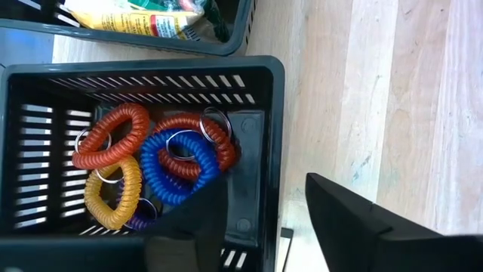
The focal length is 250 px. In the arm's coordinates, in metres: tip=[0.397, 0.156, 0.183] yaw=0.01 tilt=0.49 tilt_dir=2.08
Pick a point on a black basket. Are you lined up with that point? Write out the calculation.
Black basket: at (57, 97)
Where the gripper would land: (291, 166)
Offset right in the picture ≈ -0.174 m
Offset up in the picture ≈ 0.059 m
Picture right, in the arm's axes = (cos(yaw), sin(yaw)) = (cos(0.01), sin(0.01)) = (1.000, 0.010)
Picture up, in the arm's axes = (-sin(yaw), cos(yaw)) = (-0.010, 1.000)
Move = offset right * picture right + offset up * picture up = -0.174 * (1.000, 0.010) + 0.059 * (-0.010, 1.000) = (-0.175, 0.057) m
New position = tip + move = (0.397, 0.156) + (-0.175, 0.057) = (0.222, 0.213) m
Distance to move = sqrt((-0.175)^2 + 0.057^2) = 0.184 m
Lined up (within 0.02 m)? 0.184 >= 0.02, so no
